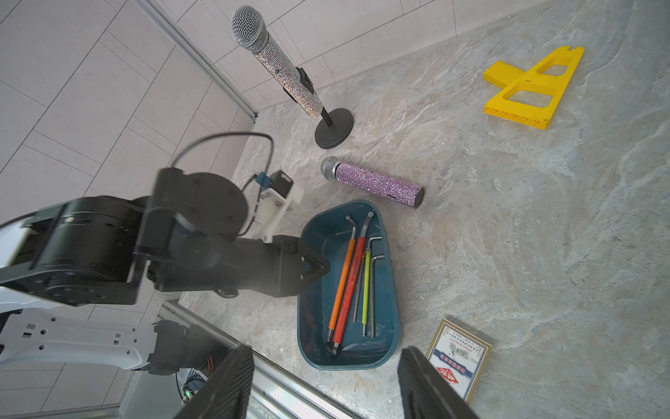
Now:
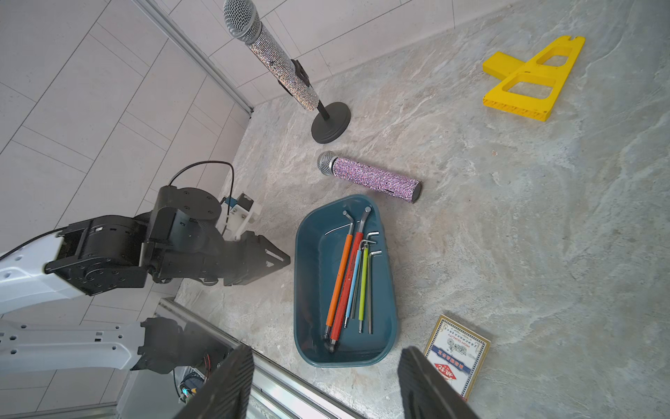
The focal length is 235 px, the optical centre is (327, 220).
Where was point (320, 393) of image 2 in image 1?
[323, 396]
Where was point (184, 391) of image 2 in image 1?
[187, 393]
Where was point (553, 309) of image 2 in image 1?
[554, 314]
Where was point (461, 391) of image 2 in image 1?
[463, 394]
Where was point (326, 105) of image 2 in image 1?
[329, 111]
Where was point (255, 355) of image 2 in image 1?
[256, 356]
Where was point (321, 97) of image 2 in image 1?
[325, 103]
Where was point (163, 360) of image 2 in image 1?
[167, 363]
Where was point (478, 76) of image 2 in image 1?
[480, 85]
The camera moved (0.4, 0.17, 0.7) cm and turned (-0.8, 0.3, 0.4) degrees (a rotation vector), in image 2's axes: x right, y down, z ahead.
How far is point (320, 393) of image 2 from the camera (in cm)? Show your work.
Match in image 1: (323, 396)
Lens distortion: small, but non-square pixels can throw off triangulation
Depth ≈ 39.8 cm
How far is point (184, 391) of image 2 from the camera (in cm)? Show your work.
Match in image 1: (187, 393)
Lens distortion: small, but non-square pixels can throw off triangulation
Depth ≈ 52.2 cm
